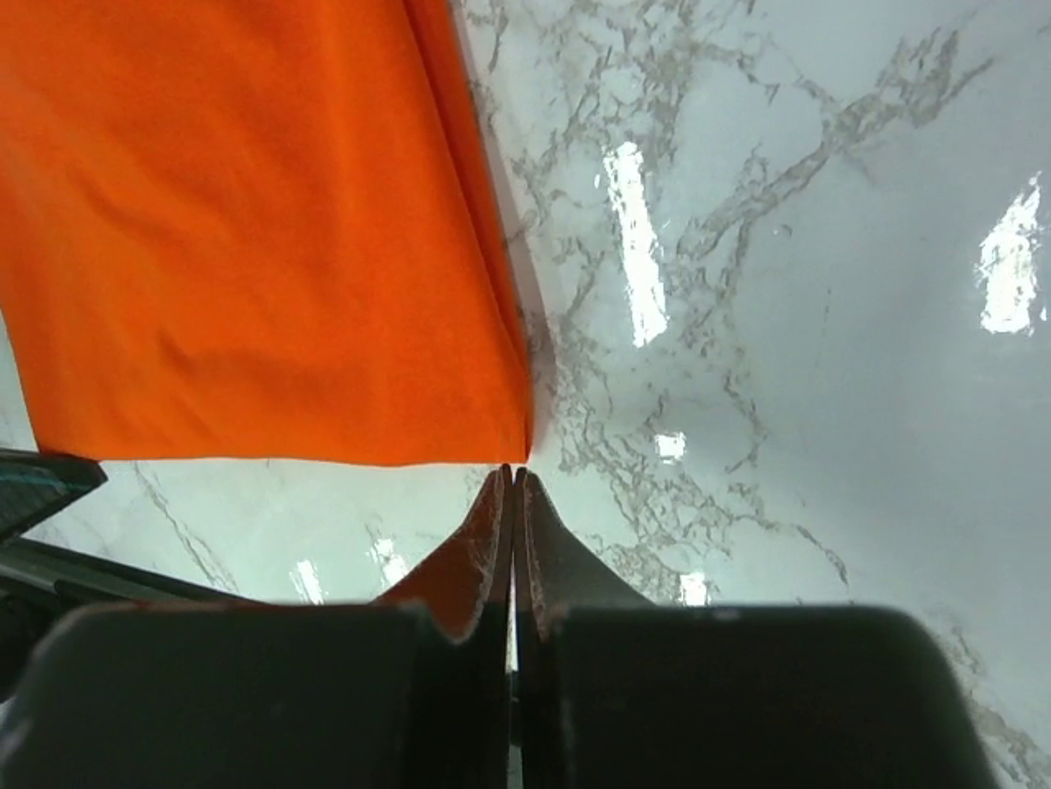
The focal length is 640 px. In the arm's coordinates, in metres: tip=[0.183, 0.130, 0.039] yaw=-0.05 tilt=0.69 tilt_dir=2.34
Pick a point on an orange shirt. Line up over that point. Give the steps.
Orange shirt: at (253, 267)
Going straight down, the gripper lands at: (572, 434)
Gap right in the image ≈ -0.099 m
Gap up in the image ≈ 0.038 m
Image right, in the arm's axes = (cos(yaw), sin(yaw)) = (cos(-0.05), sin(-0.05)) = (0.999, -0.050)
Image up, in the arm's axes = (-sin(yaw), cos(yaw)) = (0.050, 0.999)
Move = gap right · image right + gap up · image up = -0.099 · (0.999, -0.050) + 0.038 · (0.050, 0.999) = (-0.097, 0.043) m
Goal = tip + move = (0.183, 0.130) + (-0.097, 0.043) = (0.086, 0.173) m
Length of the move = √((-0.097)² + 0.043²) = 0.106 m
Lined up before moving (within 0.02 m)? 0.106 ≥ 0.02, so no
